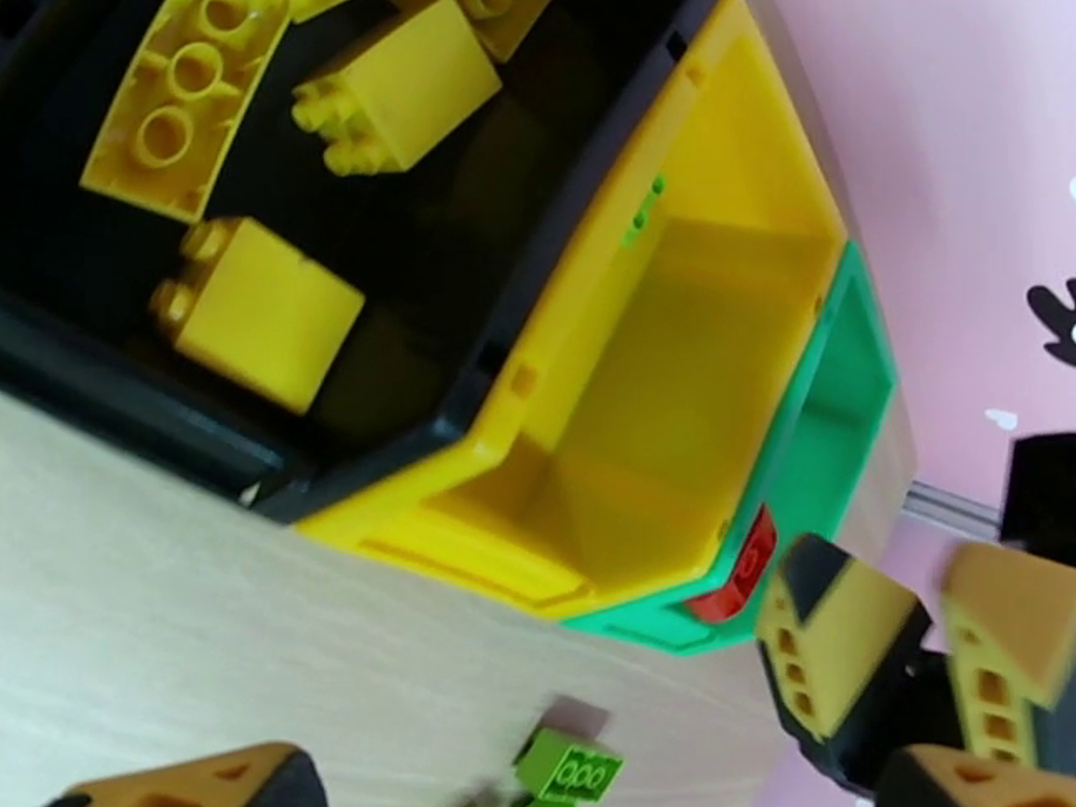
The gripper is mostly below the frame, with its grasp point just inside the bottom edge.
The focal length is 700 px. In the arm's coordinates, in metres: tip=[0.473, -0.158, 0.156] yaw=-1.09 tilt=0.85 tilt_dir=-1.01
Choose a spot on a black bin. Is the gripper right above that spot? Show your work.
Black bin: at (339, 430)
Going straight down, the gripper lands at: (265, 529)
Offset right in the image ≈ 0.017 m
Offset up in the image ≈ 0.025 m
Image right, in the arm's axes = (cos(yaw), sin(yaw)) = (cos(-1.09), sin(-1.09)) = (0.462, -0.887)
Image up, in the arm's axes = (-sin(yaw), cos(yaw)) = (0.887, 0.462)
Move = offset right * image right + offset up * image up = 0.017 * (0.462, -0.887) + 0.025 * (0.887, 0.462) = (0.030, -0.004) m
Target = tip + move = (0.473, -0.158) + (0.030, -0.004) = (0.503, -0.162) m
Length of the move = sqrt(0.030^2 + (-0.004)^2) = 0.030 m
Lined up (within 0.02 m)? 0.030 >= 0.02, so no
